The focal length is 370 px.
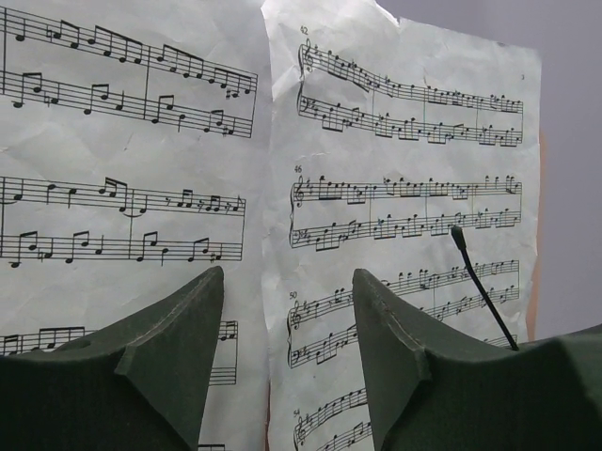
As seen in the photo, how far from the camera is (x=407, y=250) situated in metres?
0.20

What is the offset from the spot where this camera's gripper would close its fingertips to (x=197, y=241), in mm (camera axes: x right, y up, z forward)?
(-33, 15, -11)

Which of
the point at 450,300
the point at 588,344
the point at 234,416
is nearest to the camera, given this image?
the point at 588,344

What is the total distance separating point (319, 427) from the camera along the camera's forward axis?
17.5 cm

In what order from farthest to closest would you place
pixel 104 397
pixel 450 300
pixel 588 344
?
1. pixel 450 300
2. pixel 104 397
3. pixel 588 344

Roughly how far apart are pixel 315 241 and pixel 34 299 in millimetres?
107

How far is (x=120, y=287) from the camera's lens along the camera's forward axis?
126 mm

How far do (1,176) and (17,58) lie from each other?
35mm

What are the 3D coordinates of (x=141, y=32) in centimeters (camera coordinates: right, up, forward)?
(-5.6, 6.8, 12.6)

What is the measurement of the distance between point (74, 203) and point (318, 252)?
9.8 cm

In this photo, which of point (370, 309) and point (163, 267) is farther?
point (163, 267)

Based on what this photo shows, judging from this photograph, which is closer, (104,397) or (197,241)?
(104,397)

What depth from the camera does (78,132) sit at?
0.12m

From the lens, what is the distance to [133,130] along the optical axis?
0.415ft

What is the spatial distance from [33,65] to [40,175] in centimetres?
3.3

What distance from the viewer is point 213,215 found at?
14.1 cm

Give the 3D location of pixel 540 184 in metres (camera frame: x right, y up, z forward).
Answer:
(0.176, 0.034, 0.273)

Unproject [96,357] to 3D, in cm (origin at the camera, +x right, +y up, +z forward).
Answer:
(-3.5, -2.1, 6.1)

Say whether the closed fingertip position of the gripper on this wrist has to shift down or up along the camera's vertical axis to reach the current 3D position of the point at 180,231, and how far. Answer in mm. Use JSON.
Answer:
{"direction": "up", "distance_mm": 18}

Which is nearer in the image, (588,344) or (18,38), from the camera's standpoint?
(588,344)

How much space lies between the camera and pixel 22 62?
0.358 feet

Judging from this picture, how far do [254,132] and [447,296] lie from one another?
0.479 feet

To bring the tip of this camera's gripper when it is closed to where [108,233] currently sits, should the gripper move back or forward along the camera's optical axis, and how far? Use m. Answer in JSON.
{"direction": "back", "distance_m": 0.026}

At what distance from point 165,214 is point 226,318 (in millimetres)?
47

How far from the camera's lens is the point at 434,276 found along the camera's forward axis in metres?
0.21

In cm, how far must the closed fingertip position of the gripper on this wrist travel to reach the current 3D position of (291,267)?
1.3

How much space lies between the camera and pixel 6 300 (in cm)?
11.0
